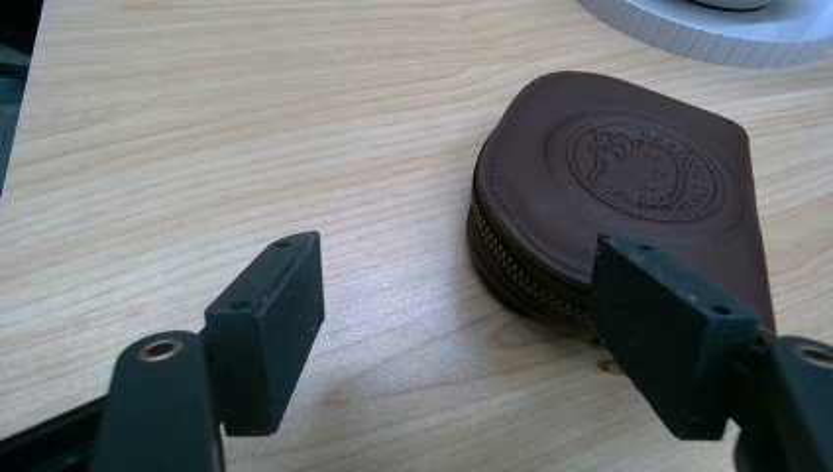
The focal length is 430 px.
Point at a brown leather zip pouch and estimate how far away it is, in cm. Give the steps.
Location: (608, 160)
Edge pixels: (474, 191), (755, 209)
Size in the image = √((755 − 474)² + (209 − 191)²) = 282 px
Real size ≈ 8.8 cm
Depth = focal length × real size ÷ size in the image = 430 × 8.8 ÷ 282 = 13.4 cm
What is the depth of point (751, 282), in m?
0.114
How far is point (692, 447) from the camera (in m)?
0.116
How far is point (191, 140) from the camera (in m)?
0.168
